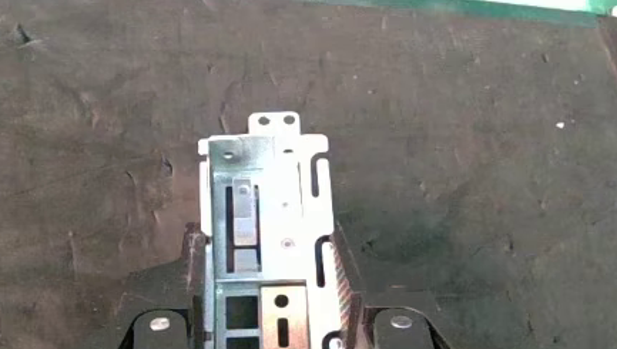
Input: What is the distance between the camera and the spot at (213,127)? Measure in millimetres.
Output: 190mm
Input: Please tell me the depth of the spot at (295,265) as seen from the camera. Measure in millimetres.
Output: 161mm
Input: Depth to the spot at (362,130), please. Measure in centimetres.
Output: 21.8cm
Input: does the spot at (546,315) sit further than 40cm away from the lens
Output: No
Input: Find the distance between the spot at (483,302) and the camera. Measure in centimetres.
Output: 20.9cm
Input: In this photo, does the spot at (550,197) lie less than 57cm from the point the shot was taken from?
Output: Yes
